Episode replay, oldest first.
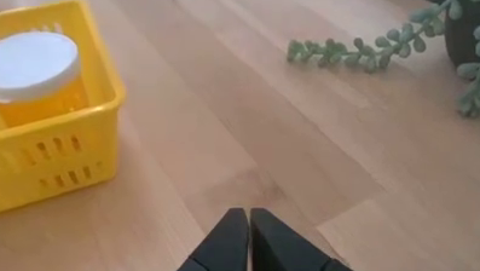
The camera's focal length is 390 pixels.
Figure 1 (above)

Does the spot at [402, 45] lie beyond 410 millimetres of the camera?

no

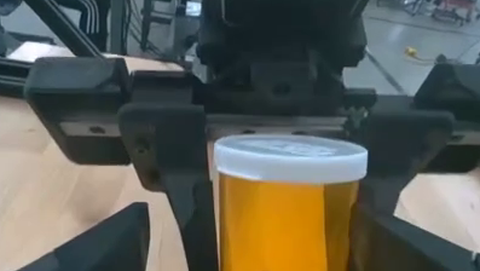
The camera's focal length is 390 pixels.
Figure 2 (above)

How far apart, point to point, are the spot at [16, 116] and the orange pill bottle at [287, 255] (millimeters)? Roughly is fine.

Close to 457 millimetres.

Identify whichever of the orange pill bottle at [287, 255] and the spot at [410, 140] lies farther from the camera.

The spot at [410, 140] is farther.

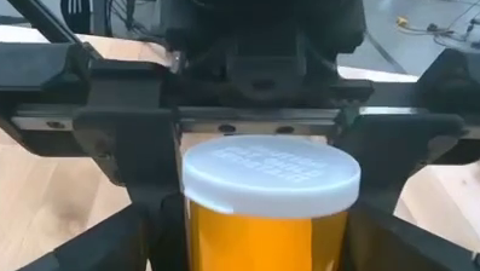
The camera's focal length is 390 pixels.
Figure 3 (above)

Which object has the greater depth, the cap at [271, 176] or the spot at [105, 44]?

The spot at [105, 44] is the more distant one.

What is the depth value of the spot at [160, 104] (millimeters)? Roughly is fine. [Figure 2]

130 millimetres or so.

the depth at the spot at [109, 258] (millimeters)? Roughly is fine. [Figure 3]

Somewhere near 75 millimetres.

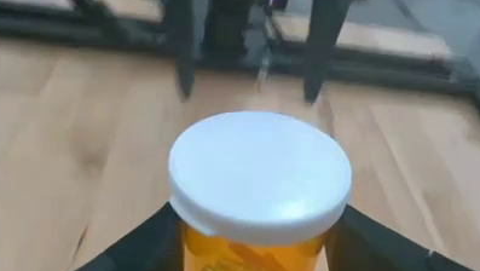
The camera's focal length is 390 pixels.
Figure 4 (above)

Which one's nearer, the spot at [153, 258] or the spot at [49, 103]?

The spot at [153, 258] sits closer.

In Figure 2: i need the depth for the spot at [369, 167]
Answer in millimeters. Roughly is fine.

137 millimetres or so.

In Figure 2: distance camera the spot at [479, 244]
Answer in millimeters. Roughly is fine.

I'd estimate 431 millimetres.

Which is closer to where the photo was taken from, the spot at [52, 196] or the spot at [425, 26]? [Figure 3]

The spot at [52, 196] is closest.

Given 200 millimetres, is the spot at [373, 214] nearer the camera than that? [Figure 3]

yes

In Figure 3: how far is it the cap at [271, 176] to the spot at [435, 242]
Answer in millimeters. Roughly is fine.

Just about 36 millimetres.

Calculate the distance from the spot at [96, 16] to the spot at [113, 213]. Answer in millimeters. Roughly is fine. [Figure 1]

I get 220 millimetres.

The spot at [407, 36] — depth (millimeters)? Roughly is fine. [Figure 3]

I'd say 3655 millimetres.

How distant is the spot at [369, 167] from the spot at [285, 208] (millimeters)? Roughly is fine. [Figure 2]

About 50 millimetres.

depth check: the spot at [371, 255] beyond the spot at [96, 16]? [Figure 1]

no

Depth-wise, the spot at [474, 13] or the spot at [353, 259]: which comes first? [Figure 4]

That's the spot at [353, 259].

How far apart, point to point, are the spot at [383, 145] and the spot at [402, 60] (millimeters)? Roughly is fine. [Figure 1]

I'd say 97 millimetres.

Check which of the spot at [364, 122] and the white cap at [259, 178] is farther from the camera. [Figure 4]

The spot at [364, 122] is more distant.

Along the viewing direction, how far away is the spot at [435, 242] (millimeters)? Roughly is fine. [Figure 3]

It's 82 millimetres away.

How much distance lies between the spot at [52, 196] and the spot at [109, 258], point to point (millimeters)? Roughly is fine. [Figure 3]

Straight line: 301 millimetres.

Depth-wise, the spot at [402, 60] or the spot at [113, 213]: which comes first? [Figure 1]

I'd say the spot at [113, 213].

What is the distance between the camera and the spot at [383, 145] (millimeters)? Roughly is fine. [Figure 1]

Somewhere near 238 millimetres.

